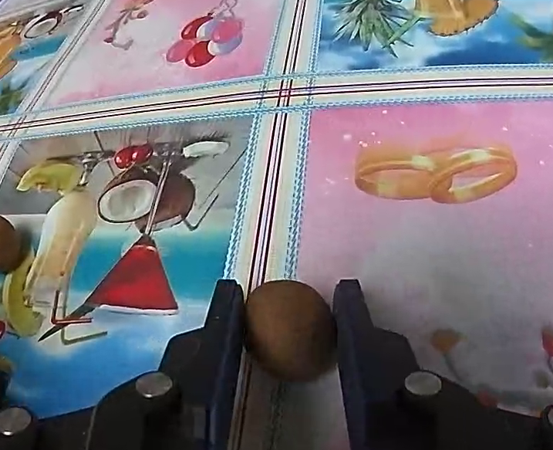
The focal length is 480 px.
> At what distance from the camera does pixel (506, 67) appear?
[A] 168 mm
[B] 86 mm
A
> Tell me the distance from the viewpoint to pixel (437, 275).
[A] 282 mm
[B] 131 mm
B
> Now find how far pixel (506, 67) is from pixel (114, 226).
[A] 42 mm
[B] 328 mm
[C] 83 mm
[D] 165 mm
D
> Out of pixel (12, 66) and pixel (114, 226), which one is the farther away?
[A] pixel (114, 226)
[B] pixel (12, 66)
B
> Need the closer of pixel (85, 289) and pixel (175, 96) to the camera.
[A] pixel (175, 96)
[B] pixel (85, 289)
B
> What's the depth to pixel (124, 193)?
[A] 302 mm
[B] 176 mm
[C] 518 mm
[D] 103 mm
B
